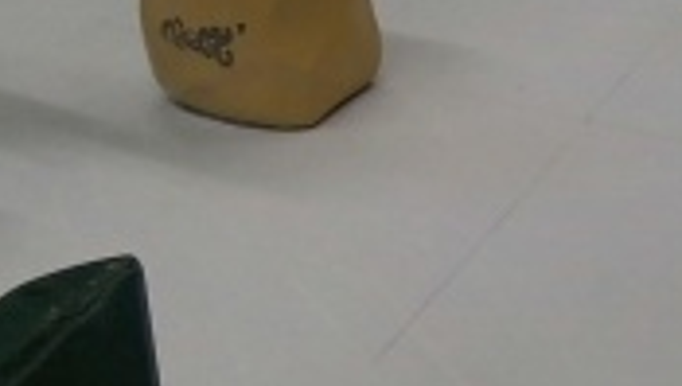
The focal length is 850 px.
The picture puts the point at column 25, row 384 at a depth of 0.070 meters.
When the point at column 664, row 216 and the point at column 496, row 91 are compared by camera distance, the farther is the point at column 496, row 91.
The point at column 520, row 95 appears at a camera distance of 0.316 meters.
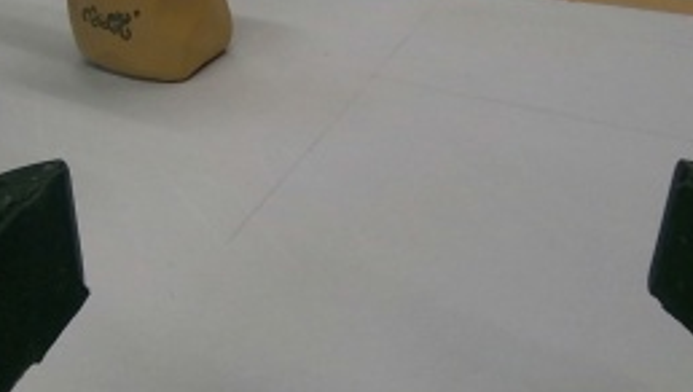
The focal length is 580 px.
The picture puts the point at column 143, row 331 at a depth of 0.176 meters.
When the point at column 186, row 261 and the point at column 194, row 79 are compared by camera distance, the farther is the point at column 194, row 79.
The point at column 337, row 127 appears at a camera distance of 0.265 meters.
